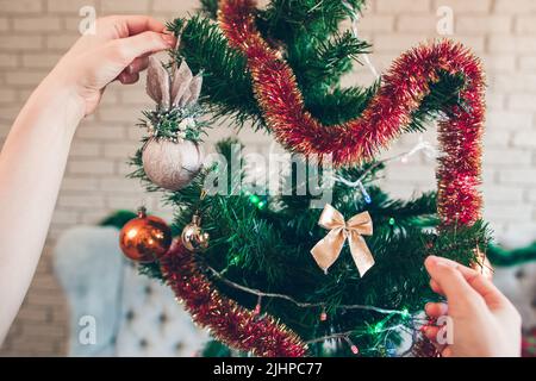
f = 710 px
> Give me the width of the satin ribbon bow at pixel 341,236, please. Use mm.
91 millimetres
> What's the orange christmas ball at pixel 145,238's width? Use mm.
71 millimetres
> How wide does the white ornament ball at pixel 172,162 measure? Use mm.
72 millimetres
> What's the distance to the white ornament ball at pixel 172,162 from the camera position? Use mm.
863 millimetres
